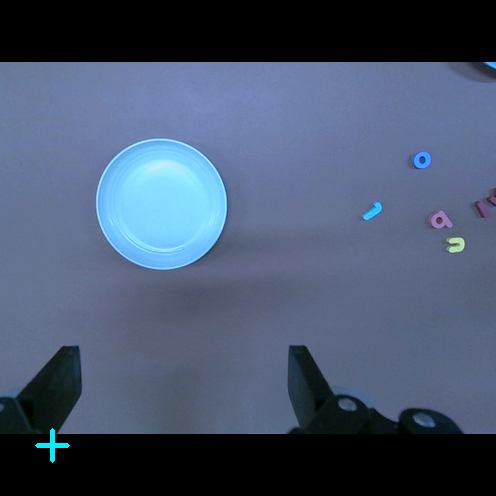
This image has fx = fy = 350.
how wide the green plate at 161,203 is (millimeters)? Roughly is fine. about 197 millimeters
